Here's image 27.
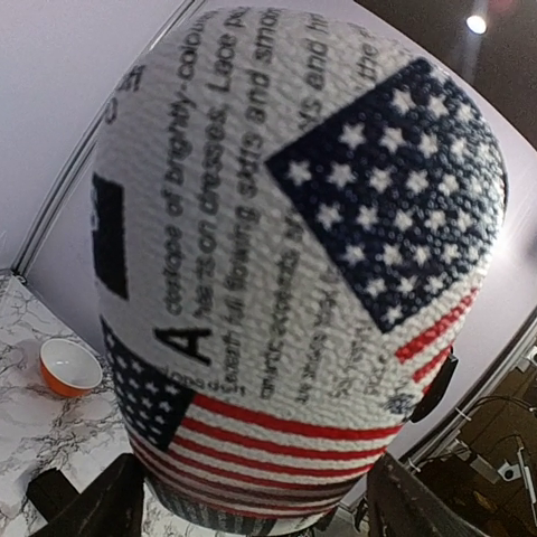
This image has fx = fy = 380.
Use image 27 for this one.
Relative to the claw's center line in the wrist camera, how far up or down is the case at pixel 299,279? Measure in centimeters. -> 6.1 cm up
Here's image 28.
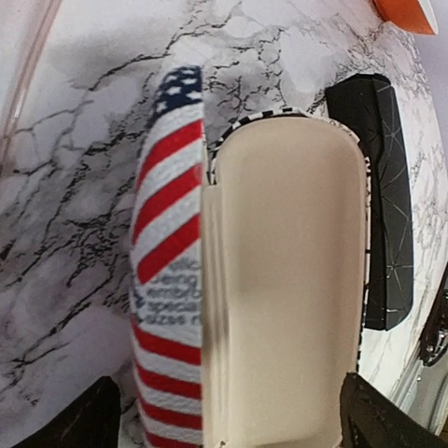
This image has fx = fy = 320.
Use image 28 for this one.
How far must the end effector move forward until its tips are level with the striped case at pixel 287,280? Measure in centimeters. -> 3.5 cm
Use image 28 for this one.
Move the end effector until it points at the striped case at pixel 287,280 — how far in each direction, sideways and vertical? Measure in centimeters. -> 2.2 cm to the right; 2.2 cm up
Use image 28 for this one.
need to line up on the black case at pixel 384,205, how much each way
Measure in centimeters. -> 9.1 cm to the right; 3.0 cm up
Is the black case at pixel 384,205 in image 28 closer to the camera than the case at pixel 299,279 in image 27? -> Nope
